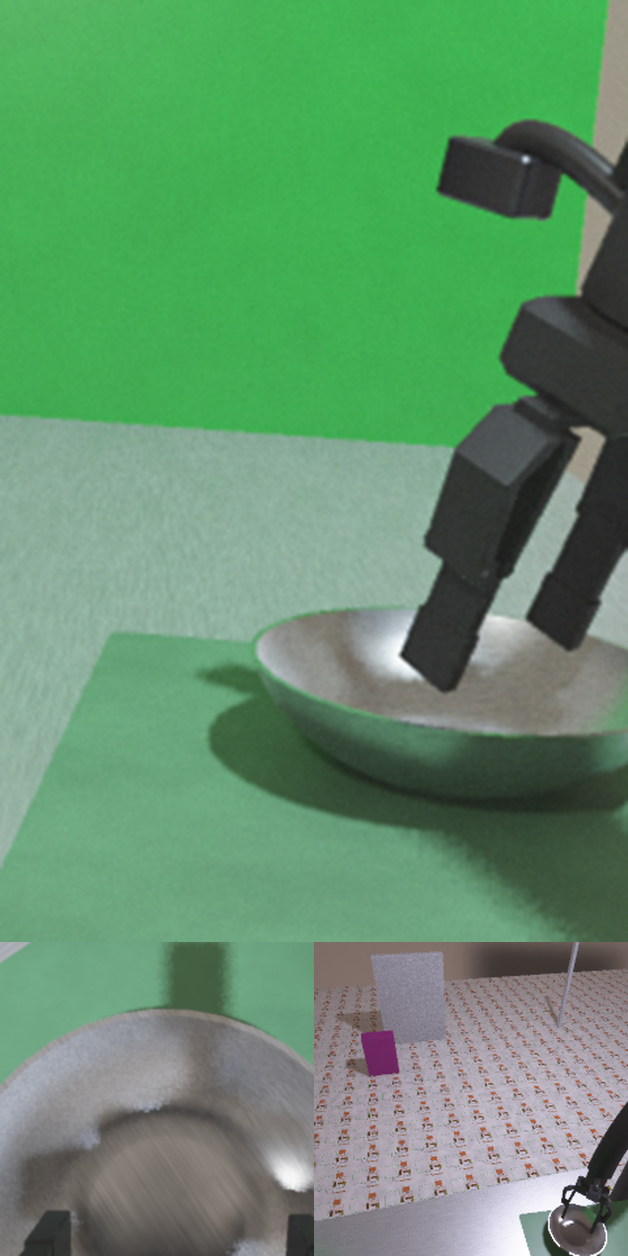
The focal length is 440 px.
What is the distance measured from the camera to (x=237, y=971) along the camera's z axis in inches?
9.28

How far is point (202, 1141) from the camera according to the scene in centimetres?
21.2

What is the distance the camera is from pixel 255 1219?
204 millimetres

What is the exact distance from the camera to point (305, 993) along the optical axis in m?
0.232

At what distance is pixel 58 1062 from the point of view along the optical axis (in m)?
0.190

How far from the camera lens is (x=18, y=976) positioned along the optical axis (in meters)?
0.237

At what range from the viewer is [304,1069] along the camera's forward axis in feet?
0.595
